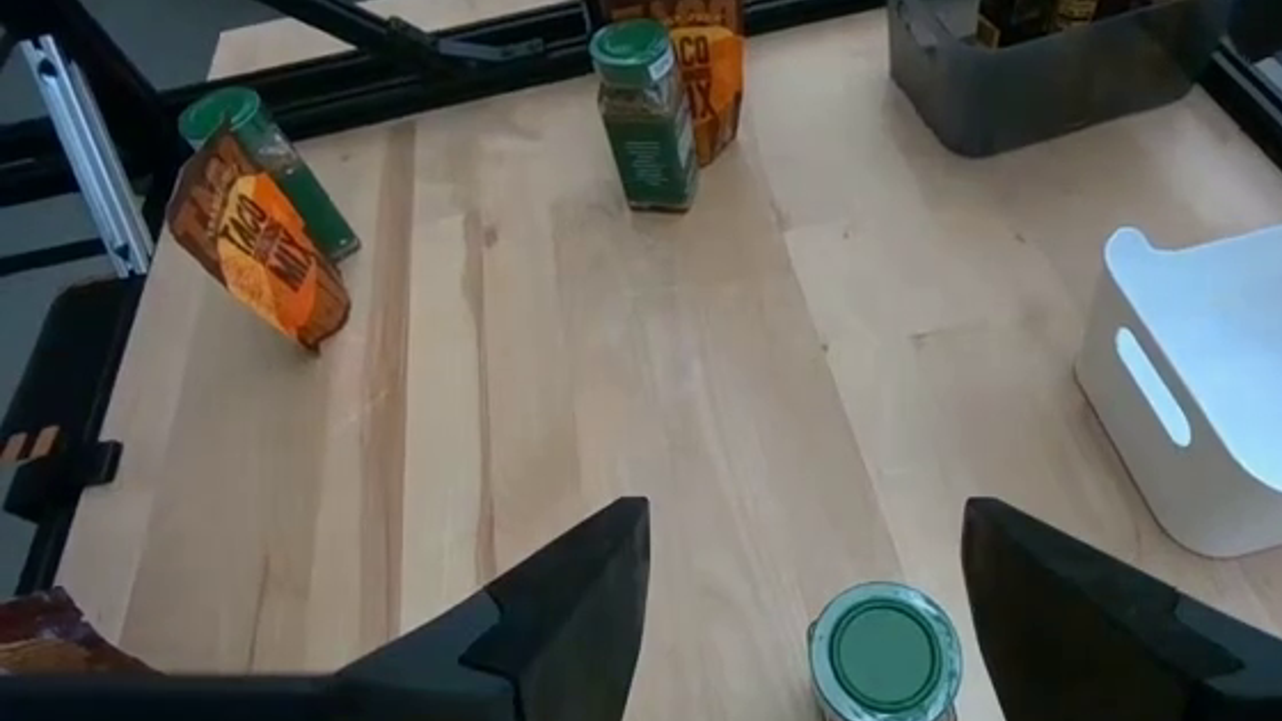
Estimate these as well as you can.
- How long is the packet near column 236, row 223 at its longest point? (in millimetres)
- 116 mm, roughly.
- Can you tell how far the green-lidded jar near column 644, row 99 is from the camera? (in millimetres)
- I'd estimate 408 mm.
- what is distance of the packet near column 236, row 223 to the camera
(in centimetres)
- 38.9 cm.
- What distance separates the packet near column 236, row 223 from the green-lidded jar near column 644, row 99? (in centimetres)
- About 22.6 cm.
